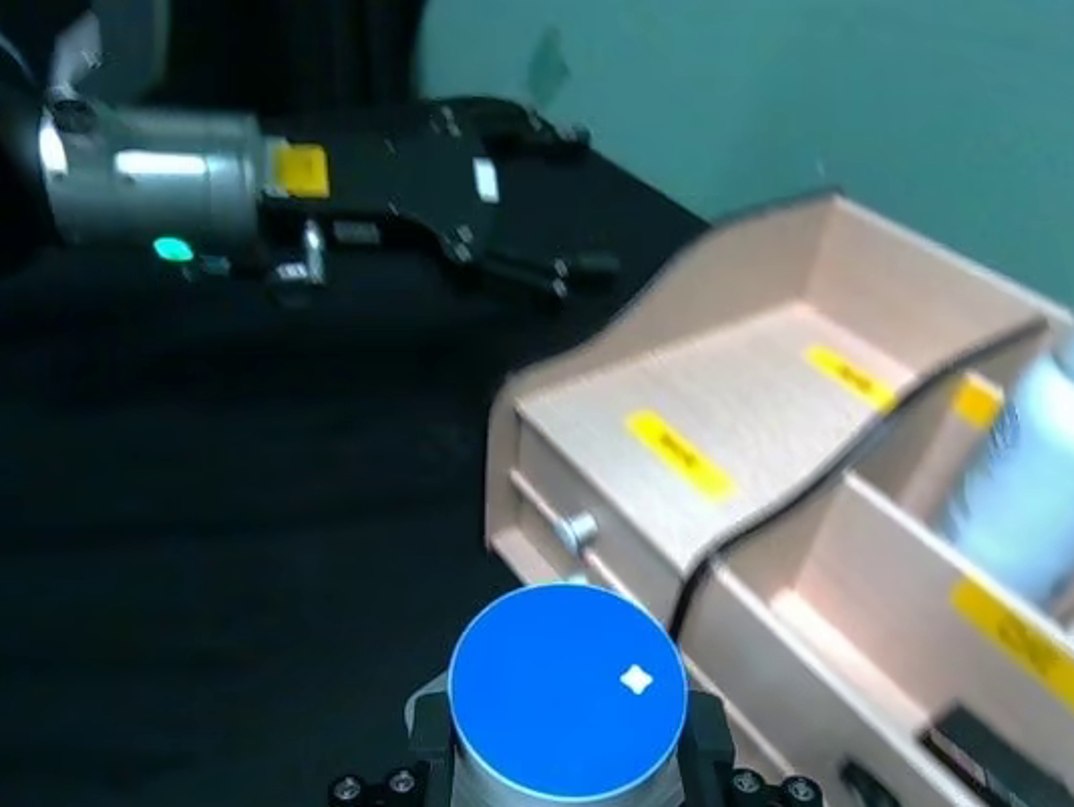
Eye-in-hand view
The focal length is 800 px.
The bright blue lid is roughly 46 mm across.
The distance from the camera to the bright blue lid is 155 mm.
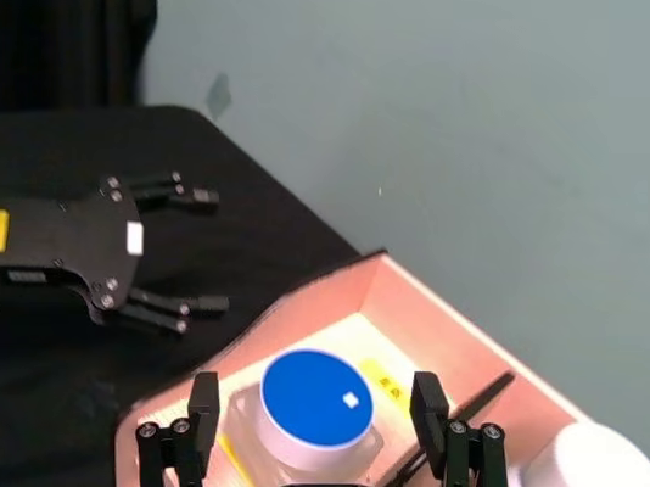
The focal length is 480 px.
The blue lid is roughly 51 mm across.
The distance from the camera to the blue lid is 217 mm.
